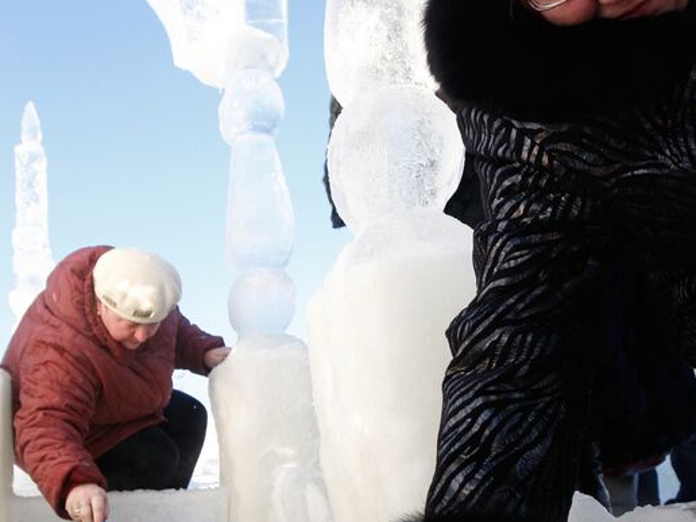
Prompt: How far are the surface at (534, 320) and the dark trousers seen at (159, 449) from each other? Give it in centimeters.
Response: 183.5 cm.

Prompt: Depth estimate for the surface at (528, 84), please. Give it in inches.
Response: 43.3 in.

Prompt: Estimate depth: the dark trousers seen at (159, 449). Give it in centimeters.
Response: 285.3 cm.

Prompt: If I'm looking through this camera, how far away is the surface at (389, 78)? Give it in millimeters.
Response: 1790 mm.

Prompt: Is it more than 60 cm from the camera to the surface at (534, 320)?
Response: Yes.

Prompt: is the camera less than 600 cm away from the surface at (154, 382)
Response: Yes.

